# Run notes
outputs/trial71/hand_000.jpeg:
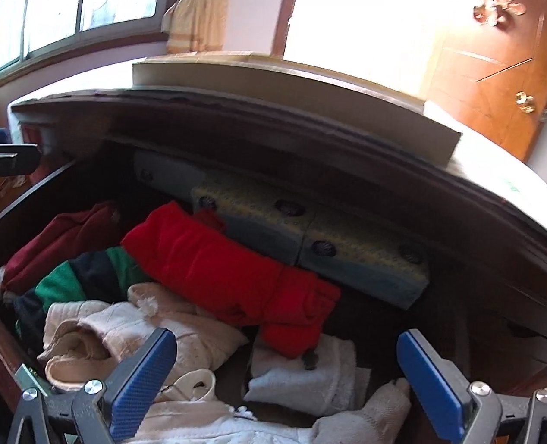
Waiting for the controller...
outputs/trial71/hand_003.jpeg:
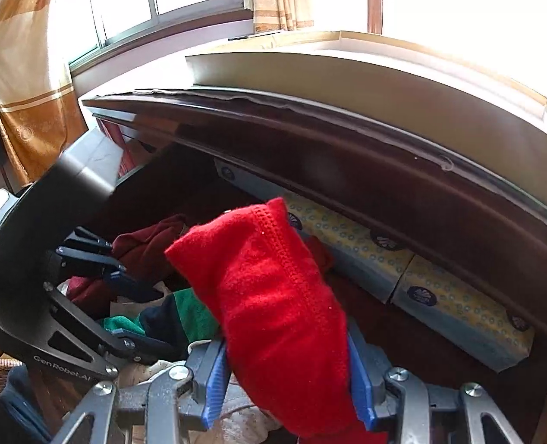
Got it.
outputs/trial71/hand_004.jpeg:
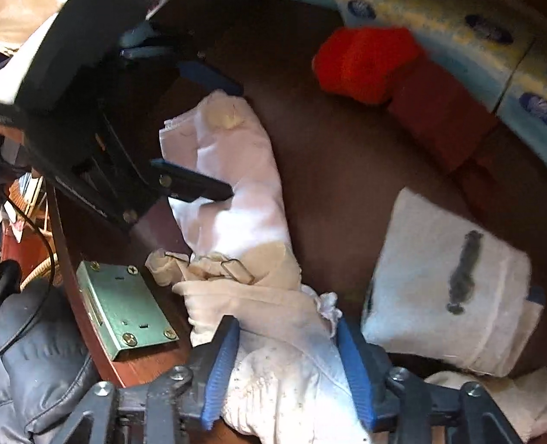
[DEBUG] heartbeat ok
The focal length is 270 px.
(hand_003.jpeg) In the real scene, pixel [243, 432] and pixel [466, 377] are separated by 182 millimeters, point to point.
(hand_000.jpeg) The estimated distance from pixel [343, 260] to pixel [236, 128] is 147 millimeters.
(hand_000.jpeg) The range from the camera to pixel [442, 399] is 62 millimeters.
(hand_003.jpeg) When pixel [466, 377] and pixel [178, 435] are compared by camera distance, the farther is pixel [466, 377].
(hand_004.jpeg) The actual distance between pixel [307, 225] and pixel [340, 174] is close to 38 millimeters.
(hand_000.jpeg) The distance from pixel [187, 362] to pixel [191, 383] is 13 millimeters.
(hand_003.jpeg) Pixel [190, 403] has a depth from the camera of 62 millimeters.
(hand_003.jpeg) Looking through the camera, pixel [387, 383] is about 66 millimeters away.
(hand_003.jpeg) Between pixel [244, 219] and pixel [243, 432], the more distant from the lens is pixel [243, 432].
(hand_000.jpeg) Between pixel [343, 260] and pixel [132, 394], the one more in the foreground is pixel [132, 394].
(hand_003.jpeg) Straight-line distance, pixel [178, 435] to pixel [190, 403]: 16 millimeters.
